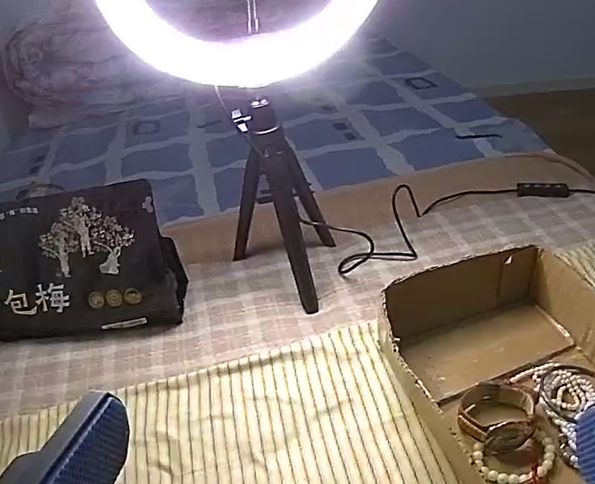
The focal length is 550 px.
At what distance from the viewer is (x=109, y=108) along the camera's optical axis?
3.867ft

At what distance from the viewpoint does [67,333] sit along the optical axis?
0.529 m

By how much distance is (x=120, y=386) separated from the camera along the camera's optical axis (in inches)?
18.48

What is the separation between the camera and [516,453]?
36.0cm

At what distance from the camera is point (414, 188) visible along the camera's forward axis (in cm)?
71.3

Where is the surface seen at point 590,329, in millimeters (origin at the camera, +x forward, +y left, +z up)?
(417, -248, -75)

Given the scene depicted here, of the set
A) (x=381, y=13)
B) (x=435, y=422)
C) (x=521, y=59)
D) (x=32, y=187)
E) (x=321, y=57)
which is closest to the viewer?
(x=435, y=422)

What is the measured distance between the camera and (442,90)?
1.105 metres

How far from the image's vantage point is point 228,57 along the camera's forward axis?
0.448 meters

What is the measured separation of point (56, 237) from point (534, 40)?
6.300ft

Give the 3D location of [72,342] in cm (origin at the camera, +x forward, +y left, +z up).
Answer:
(52.6, 23.2, -10.2)

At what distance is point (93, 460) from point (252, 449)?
334 mm

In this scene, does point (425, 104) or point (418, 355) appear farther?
point (425, 104)

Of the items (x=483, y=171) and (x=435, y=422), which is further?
(x=483, y=171)

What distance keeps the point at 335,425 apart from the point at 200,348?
0.157m

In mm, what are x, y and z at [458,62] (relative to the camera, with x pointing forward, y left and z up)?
(1863, -576, 652)

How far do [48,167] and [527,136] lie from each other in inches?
34.45

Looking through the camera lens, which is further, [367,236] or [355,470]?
[367,236]

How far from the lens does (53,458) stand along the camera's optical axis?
8.0 cm

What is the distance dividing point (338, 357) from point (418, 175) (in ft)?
1.186

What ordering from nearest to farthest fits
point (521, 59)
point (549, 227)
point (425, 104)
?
point (549, 227), point (425, 104), point (521, 59)

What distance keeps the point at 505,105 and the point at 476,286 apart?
63.38 inches

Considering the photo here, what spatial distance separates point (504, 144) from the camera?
84.0cm
